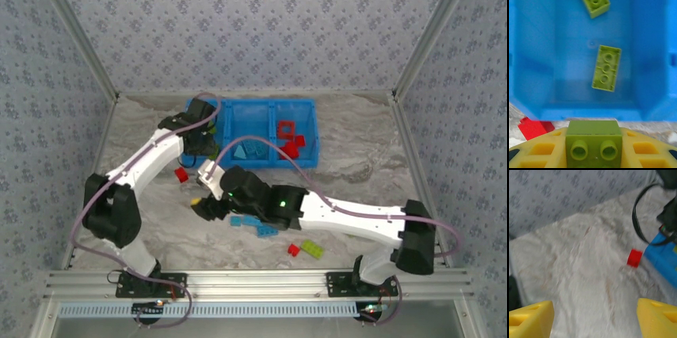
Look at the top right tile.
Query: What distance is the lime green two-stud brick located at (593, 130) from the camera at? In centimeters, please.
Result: 7.3 centimeters
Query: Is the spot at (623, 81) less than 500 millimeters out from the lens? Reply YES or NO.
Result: YES
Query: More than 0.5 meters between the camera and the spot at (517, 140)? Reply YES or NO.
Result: NO
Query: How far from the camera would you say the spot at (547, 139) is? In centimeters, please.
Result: 7.2 centimeters
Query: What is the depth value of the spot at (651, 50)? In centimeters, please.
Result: 14.6 centimeters
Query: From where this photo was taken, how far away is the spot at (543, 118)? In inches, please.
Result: 6.7 inches
